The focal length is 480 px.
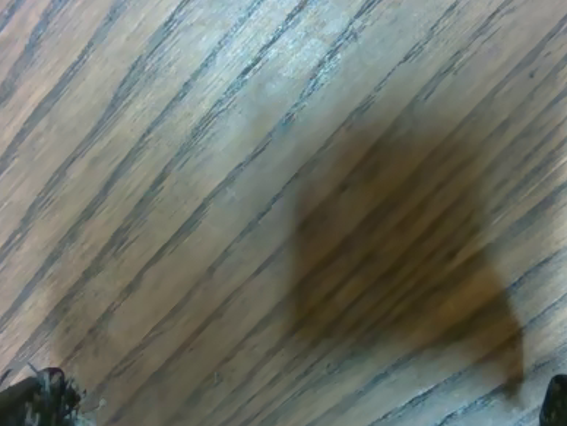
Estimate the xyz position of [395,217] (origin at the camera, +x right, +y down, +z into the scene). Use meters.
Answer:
(0.024, 0.001, 0.100)

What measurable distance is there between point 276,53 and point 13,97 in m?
0.059

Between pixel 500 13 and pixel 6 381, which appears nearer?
pixel 500 13

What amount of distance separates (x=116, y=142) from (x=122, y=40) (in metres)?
0.021

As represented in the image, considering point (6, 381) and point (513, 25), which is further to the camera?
point (6, 381)

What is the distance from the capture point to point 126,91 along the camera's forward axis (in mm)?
104

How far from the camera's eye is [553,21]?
0.294 ft

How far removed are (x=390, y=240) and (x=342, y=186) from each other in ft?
0.051

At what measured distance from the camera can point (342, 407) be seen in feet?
0.353

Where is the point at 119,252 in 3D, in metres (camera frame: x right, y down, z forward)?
(-0.037, 0.009, 0.110)

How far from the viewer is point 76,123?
0.350 ft

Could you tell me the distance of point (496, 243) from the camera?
9.7cm

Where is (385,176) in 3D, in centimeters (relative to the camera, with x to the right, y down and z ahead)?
(2.1, -0.8, 9.9)

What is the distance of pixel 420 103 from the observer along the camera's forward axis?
95 mm

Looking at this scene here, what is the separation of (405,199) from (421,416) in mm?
50

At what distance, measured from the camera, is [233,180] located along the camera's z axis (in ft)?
0.339

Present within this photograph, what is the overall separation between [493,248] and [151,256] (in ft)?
0.246

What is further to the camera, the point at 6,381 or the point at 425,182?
the point at 6,381

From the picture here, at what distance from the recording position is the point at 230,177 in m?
0.104

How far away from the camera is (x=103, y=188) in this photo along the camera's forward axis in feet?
0.354

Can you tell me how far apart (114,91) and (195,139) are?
0.066 feet
